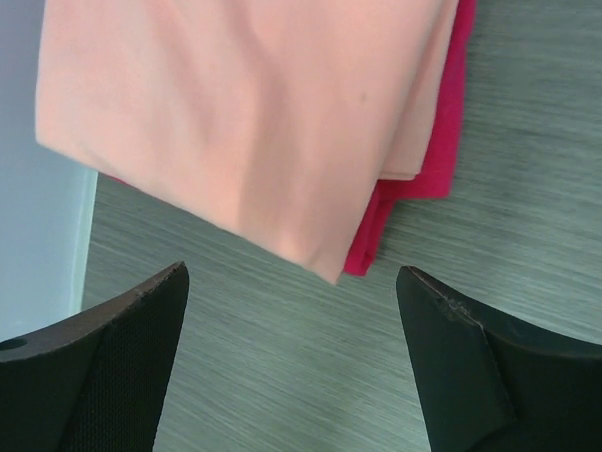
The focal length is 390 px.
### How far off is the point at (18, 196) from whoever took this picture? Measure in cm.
31.8 centimetres

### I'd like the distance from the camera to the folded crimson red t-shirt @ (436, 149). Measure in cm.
20.6 centimetres

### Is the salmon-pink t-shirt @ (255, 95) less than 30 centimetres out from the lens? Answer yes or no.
yes

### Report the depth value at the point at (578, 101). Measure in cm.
19.2 centimetres

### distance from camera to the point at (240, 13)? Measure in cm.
19.3 centimetres

